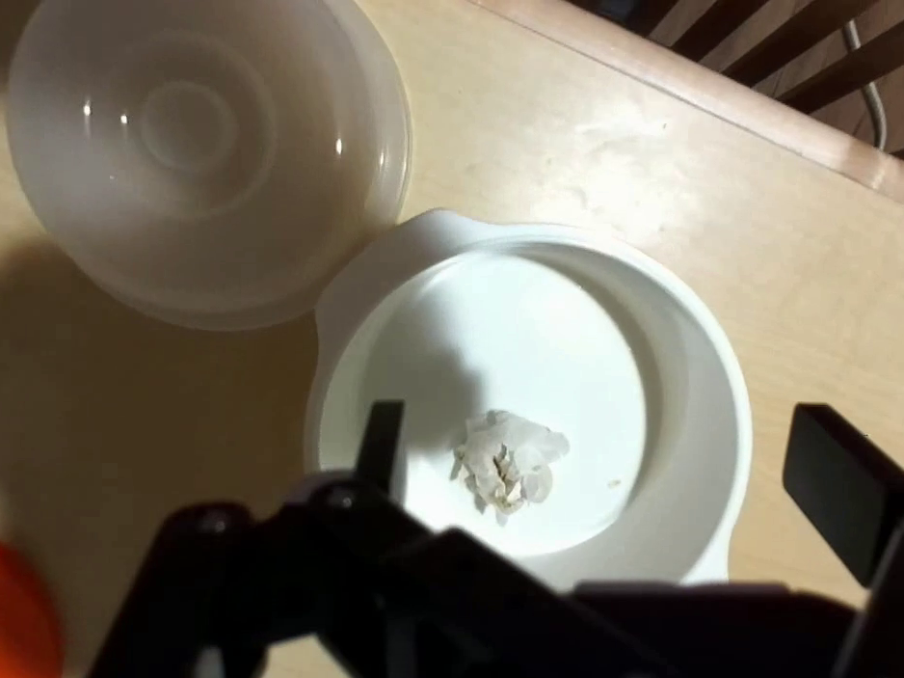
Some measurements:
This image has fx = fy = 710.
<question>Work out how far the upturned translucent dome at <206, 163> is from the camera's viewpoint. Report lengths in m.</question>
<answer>0.336 m.</answer>
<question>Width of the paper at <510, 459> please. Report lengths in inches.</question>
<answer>2.4 in.</answer>
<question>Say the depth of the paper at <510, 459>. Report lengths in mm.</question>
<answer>408 mm.</answer>
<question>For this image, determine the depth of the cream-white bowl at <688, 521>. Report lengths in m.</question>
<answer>0.369 m.</answer>
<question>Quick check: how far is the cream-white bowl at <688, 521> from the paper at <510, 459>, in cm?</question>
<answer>10.2 cm.</answer>
